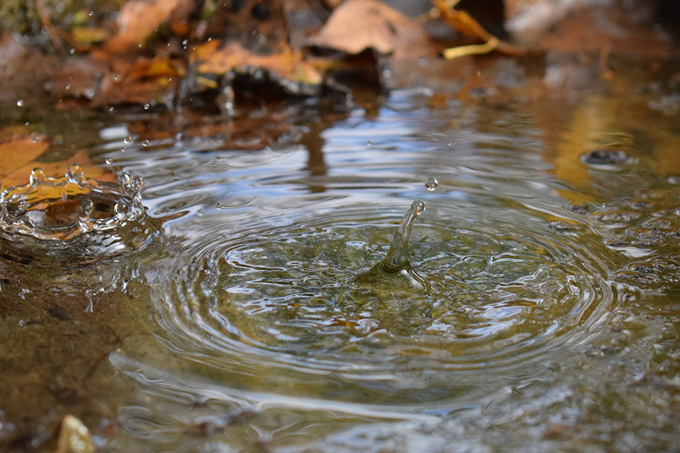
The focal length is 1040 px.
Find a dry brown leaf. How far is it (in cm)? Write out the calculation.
Position in the image: (246, 58)
Edge pixels: (193, 53), (322, 70)
Size in the image = sqrt((322 - 193)^2 + (70 - 53)^2) = 130 px
Physical size: about 7.0 cm
Depth = focal length * physical size / size in the image = 1040 * 7.0 / 130 = 56.0 cm
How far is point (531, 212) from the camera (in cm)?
41.8
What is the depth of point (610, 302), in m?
0.365
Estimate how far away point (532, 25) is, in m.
0.705
